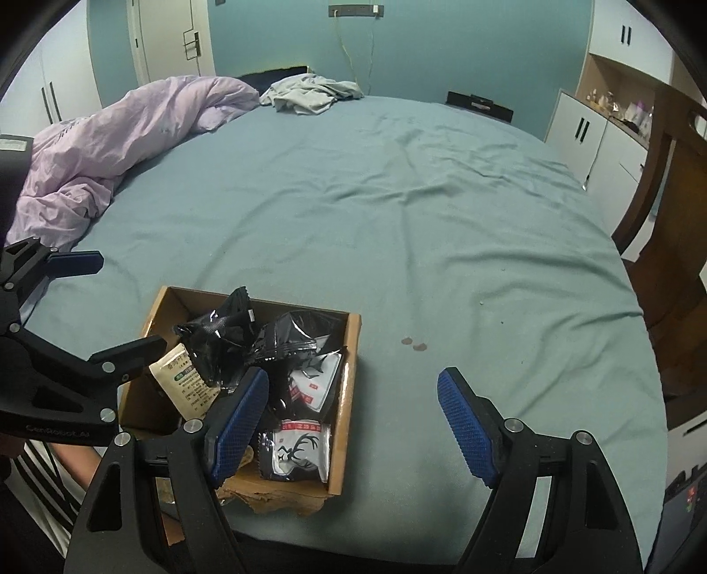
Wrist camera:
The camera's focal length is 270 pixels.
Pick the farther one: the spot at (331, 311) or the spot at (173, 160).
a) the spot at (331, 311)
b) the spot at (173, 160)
b
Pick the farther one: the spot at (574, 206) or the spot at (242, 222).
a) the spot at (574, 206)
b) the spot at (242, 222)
a
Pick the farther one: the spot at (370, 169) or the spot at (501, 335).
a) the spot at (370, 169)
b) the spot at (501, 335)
a
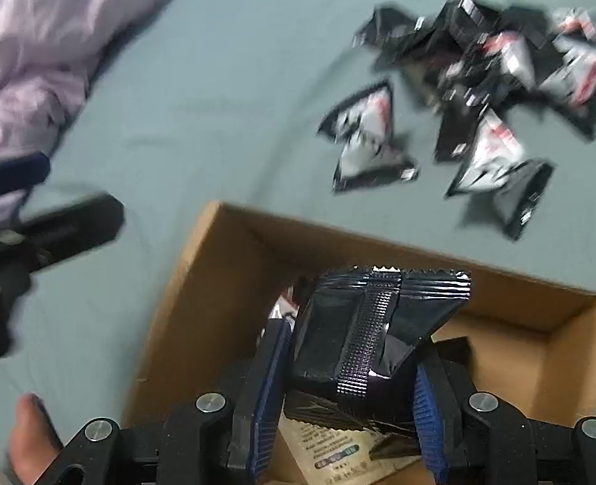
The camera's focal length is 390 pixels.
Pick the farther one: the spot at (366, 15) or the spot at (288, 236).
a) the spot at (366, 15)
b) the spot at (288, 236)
a
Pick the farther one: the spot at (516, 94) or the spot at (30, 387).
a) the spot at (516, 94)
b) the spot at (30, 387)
b
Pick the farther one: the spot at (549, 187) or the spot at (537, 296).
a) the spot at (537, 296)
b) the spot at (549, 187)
b
